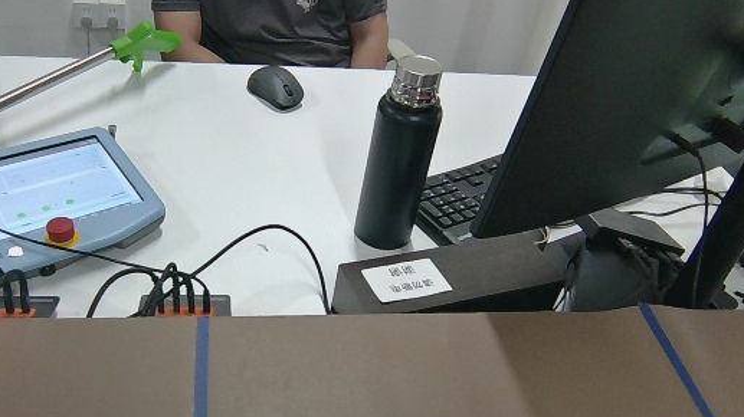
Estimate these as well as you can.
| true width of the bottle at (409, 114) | 0.065 m |
